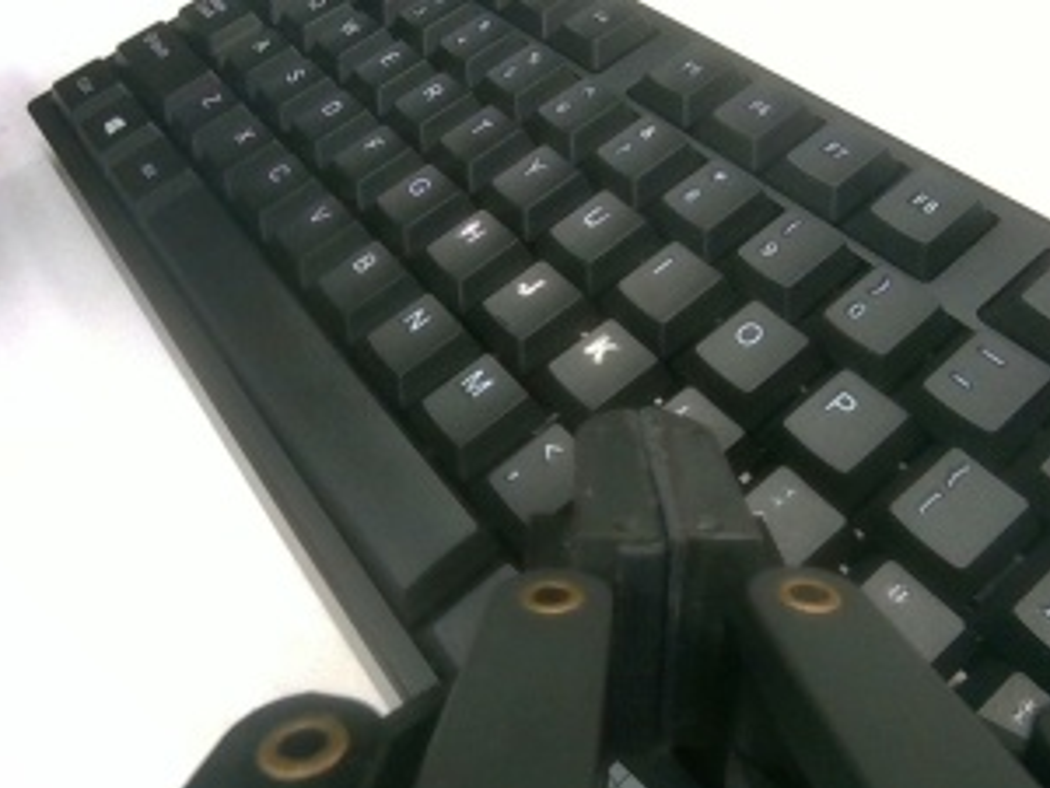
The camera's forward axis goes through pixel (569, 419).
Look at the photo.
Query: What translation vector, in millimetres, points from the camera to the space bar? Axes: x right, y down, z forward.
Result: (-22, 18, 113)
